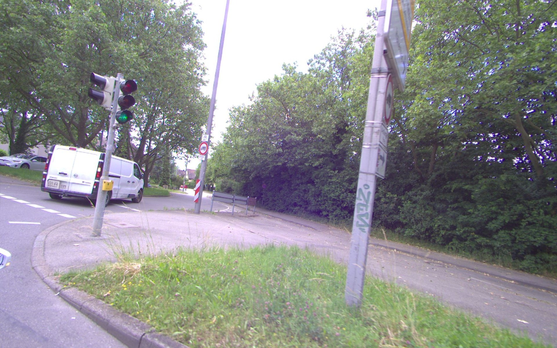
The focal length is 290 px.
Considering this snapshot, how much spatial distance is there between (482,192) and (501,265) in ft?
9.81

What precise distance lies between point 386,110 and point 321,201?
1845cm

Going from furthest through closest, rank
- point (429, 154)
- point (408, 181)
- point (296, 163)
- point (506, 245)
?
point (296, 163)
point (429, 154)
point (408, 181)
point (506, 245)

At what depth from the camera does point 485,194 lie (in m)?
12.2

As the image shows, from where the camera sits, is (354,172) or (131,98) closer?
(131,98)

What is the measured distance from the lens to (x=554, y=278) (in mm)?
10008

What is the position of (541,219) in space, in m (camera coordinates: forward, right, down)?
(10.46, 9.56, 1.31)

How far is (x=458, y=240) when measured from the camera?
1314cm

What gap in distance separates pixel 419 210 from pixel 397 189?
2.61 m

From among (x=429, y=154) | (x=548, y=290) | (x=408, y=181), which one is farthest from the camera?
(x=429, y=154)

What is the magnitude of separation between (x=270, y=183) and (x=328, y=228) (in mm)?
11240

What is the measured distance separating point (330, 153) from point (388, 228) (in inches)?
300

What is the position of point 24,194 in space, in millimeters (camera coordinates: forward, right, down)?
(10289, -9171, 435)

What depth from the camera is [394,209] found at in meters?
16.9

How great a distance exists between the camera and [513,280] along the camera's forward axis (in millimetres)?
9241

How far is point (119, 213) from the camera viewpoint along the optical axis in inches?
387

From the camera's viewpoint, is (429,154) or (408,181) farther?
(429,154)

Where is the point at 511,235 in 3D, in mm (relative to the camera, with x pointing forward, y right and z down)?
(11705, 9470, 2118)

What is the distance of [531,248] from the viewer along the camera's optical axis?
1128 cm

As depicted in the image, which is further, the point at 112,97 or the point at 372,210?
the point at 112,97

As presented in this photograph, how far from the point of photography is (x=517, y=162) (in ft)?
48.4

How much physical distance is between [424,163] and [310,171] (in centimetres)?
788

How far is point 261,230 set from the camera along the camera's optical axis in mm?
11461
